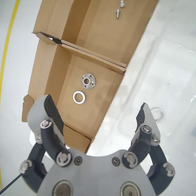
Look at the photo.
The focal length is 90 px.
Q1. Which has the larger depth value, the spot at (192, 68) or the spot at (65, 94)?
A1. The spot at (65, 94).

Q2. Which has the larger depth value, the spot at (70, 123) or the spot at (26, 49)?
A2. The spot at (26, 49).

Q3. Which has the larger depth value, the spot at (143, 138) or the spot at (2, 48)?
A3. The spot at (2, 48).

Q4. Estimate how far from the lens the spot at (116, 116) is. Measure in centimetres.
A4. 32.4 cm.

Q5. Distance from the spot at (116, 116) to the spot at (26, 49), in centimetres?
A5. 158.2 cm.

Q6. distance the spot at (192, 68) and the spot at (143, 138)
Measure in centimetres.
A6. 31.5 cm.

